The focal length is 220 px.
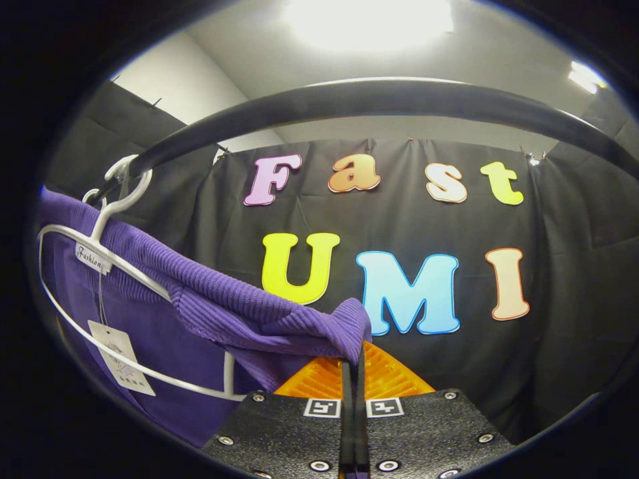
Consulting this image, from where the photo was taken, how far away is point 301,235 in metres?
0.881

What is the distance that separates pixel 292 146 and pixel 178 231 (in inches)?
32.70

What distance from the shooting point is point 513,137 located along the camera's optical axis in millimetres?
1524

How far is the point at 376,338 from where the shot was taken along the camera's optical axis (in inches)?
23.99

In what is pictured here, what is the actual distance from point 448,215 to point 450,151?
45.8cm

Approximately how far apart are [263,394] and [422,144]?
47.44 inches

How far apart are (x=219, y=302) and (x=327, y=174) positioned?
95.7cm

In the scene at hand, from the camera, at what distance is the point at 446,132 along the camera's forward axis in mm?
1898

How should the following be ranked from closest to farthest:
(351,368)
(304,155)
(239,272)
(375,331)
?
1. (351,368)
2. (375,331)
3. (239,272)
4. (304,155)

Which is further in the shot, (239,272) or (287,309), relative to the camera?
(239,272)

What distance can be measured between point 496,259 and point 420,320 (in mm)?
405

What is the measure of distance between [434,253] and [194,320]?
758mm

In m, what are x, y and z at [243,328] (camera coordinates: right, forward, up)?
(-0.049, 0.118, -0.062)

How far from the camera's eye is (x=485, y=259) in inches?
24.32

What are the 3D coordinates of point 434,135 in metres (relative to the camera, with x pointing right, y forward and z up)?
(1.294, 1.970, 1.421)

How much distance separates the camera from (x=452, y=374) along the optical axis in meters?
0.471

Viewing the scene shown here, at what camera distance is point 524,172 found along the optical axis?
674 mm

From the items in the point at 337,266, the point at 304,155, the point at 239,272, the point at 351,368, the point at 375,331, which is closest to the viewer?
the point at 351,368

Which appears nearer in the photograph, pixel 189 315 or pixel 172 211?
pixel 189 315

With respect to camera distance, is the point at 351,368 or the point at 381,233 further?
the point at 381,233

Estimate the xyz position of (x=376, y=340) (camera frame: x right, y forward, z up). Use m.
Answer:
(0.174, 0.606, -0.372)

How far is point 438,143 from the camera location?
900 millimetres

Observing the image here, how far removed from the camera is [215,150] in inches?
49.70
